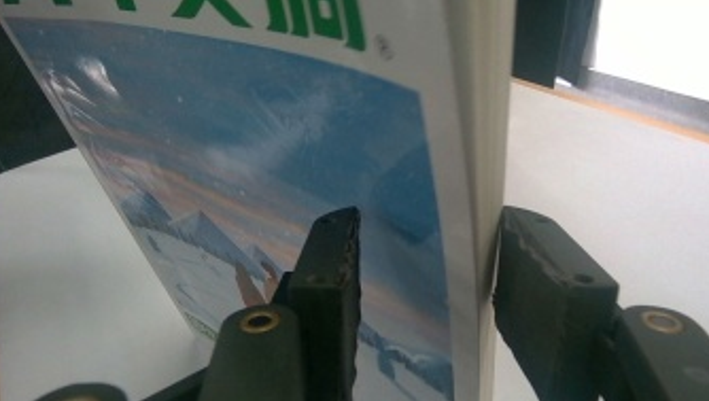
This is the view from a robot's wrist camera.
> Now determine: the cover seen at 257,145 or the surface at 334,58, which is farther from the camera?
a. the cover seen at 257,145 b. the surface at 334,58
a.
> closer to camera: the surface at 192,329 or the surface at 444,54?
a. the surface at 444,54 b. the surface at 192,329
a.
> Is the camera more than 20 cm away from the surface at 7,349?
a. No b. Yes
b.
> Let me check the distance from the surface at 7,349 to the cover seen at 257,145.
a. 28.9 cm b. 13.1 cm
a.
